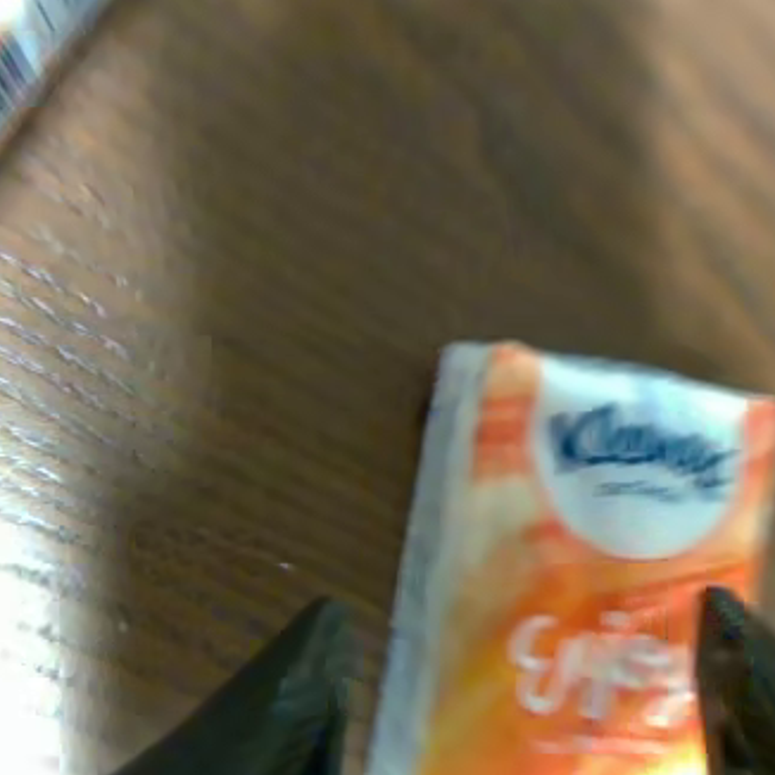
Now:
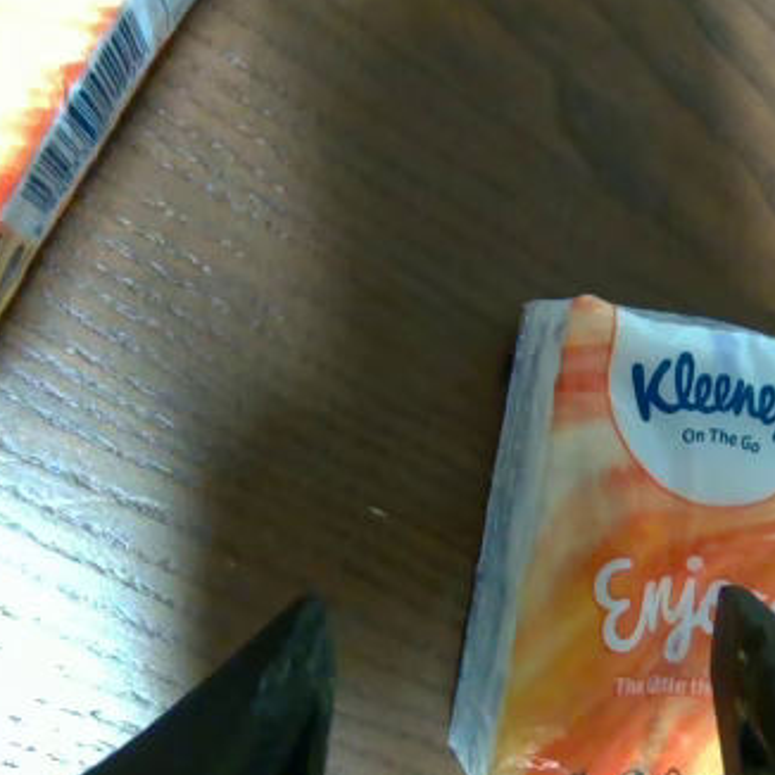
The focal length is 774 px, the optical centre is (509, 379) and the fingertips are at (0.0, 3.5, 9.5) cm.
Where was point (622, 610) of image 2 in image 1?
[539, 669]
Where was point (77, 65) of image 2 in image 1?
out of view
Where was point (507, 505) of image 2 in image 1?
[424, 558]
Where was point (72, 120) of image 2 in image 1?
out of view
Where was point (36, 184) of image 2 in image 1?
out of view
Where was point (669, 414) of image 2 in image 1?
[591, 466]
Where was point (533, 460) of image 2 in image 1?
[452, 511]
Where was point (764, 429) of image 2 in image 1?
[687, 478]
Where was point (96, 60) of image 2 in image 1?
out of view
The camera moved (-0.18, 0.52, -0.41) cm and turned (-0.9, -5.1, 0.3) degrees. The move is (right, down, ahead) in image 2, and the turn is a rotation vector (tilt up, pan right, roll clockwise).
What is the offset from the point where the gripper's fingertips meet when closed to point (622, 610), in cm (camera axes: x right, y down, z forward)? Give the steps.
In image 1: (539, 669)
Lens distortion: small
With the camera's turn undone = (539, 669) rotated by (0.9, 5.1, -0.3) degrees = (610, 657)
Parallax in y = 657 − 610 = 47 px
Pixels from centre = 657 − 379 = 278 px
Depth = (focal length × move down − pixels from centre × move ahead) ÷ parallax = (774 × 0.52 − 278 × (-0.41)) ÷ 47 = (402.48 − (-113.98)) ÷ 47 = 516.46 ÷ 47 = 11.0 cm
Right of the camera = (x − centre x) × depth ÷ focal length = (622 − 509) × 11.0 ÷ 774 = 1.6 cm
Down from the camera = (y − centre y) × depth ÷ focal length = (610 − 379) × 11.0 ÷ 774 = 3.3 cm
Offset = (right, down, depth) − fingertips = (1.6, 3.3, 11.0) − (0.0, 3.5, 9.5) = (1.6, -0.2, 1.5) cm
Is that point where the fingertips would close? maybe
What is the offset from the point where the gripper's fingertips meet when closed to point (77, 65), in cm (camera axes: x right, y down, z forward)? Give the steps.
In image 1: out of view, so can't triangulate
Depth ≈ 8.6 cm
Right of the camera = (x − centre x) × depth ÷ focal length = (77 − 509) × 8.6 ÷ 774 = -4.8 cm
Down from the camera = (y − centre y) × depth ÷ focal length = (65 − 379) × 8.6 ÷ 774 = -3.5 cm
Offset = (right, down, depth) − fingertips = (-4.8, -3.5, 8.6) − (0.0, 3.5, 9.5) = (-4.8, -7.0, -0.9) cm
Is that point where the fingertips would close? no
